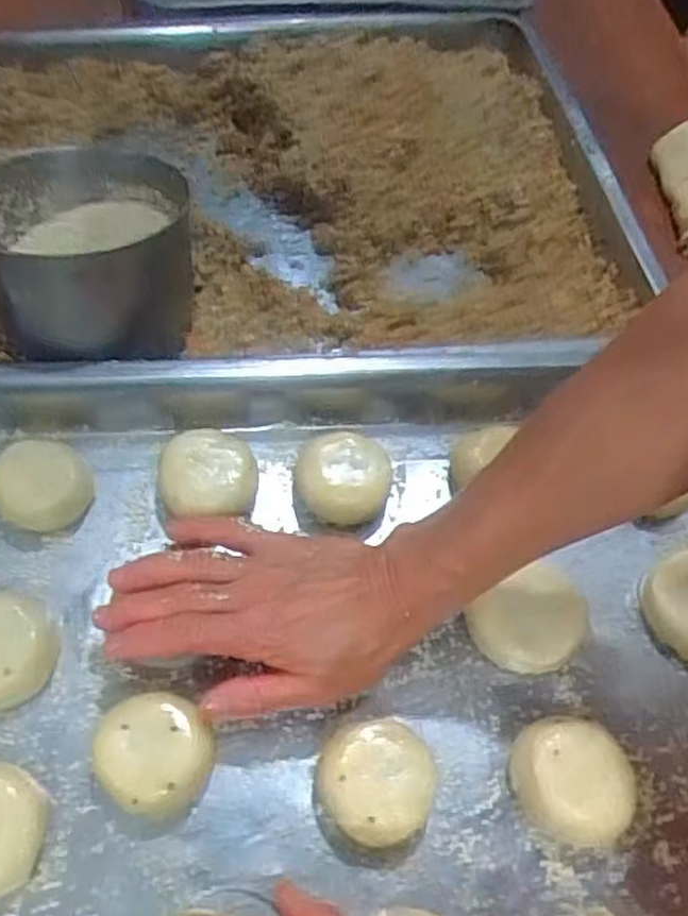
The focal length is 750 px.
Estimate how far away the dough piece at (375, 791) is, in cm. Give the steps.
Opposite edges: (378, 719), (377, 850)
Physical size ≈ 6.2 cm
Size in the image = √((378 - 377)² + (850 - 719)²) = 131 px
Distance from the camera = focal length × physical size / size in the image = 750 × 6.2 / 131 = 35.5 cm
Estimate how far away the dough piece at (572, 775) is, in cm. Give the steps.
Opposite edges: (572, 717), (573, 848)
Physical size ≈ 6.3 cm
Size in the image = √((573 - 572)² + (848 - 717)²) = 131 px
Distance from the camera = focal length × physical size / size in the image = 750 × 6.3 / 131 = 36.1 cm
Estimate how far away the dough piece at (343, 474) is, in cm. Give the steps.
Opposite edges: (294, 479), (392, 479)
Physical size ≈ 5.7 cm
Size in the image = 392 - 294 = 98 px
Distance from the camera = focal length × physical size / size in the image = 750 × 5.7 / 98 = 43.6 cm
